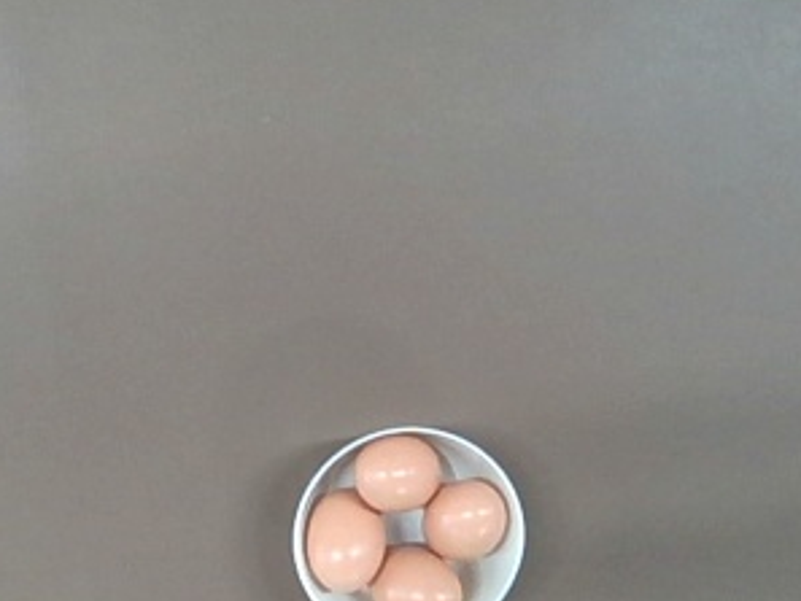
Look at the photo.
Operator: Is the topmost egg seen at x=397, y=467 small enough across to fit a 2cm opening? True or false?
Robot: False.
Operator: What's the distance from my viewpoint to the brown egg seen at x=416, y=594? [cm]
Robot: 52.7cm.
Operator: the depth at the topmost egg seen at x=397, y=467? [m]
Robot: 0.528m.
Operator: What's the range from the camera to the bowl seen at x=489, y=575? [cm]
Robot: 54.9cm.
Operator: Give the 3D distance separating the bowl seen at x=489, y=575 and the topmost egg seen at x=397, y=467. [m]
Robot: 0.080m.
